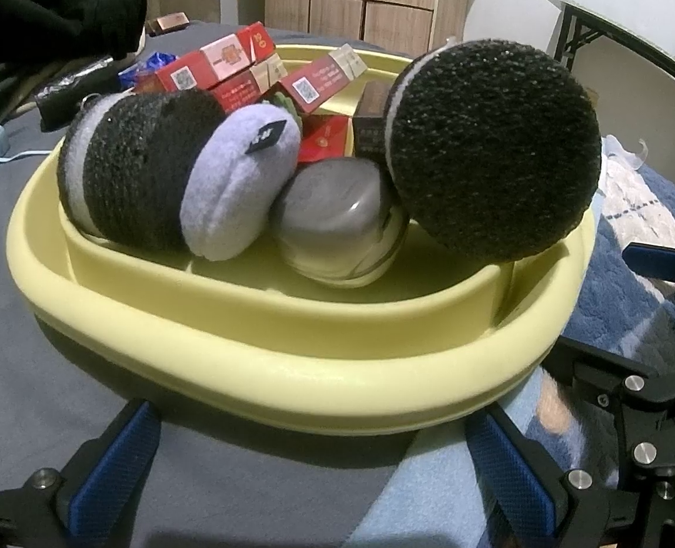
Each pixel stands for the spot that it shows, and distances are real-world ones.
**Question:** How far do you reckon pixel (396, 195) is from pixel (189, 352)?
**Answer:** 0.083 meters.

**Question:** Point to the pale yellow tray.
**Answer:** (303, 383)

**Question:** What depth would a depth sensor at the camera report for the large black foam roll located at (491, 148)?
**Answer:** 0.090 meters.

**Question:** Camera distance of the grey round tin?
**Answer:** 0.112 meters.

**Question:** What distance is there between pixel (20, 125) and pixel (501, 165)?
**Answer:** 0.425 meters.

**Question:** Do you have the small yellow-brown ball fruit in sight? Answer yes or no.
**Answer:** No.

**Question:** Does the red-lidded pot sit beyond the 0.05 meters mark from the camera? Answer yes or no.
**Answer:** I can't spot any red-lidded pot.

